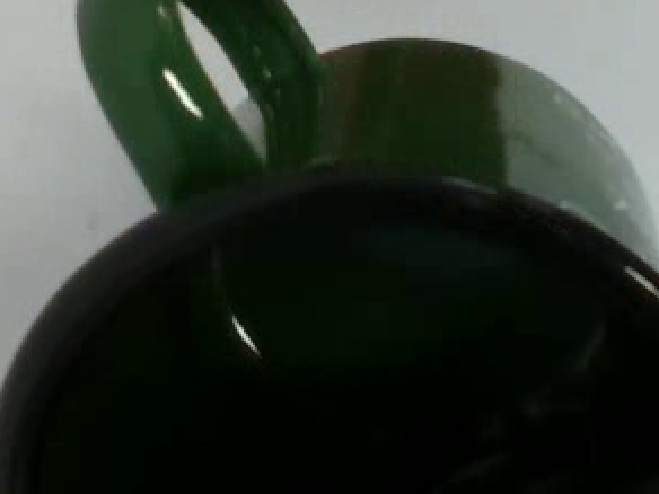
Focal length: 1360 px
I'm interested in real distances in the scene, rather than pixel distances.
Point <71, 73> lies at a distance from point <436, 1> of about 102 millimeters.
Relative to the camera, point <545, 1> sits at a depth of 357 millimeters.
Point <71, 73> is at a depth of 380 millimeters.
